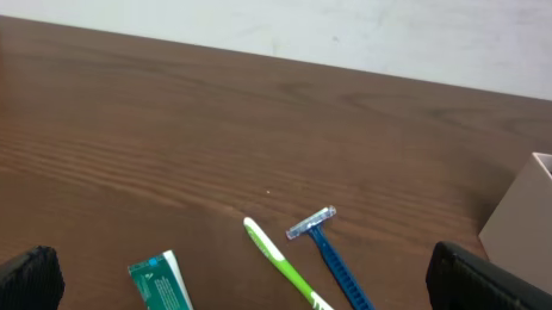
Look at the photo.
The sideways direction that takes the gripper toward the green toothpaste tube is left.
The vertical direction in the image that takes the gripper away from the green toothpaste tube is up.
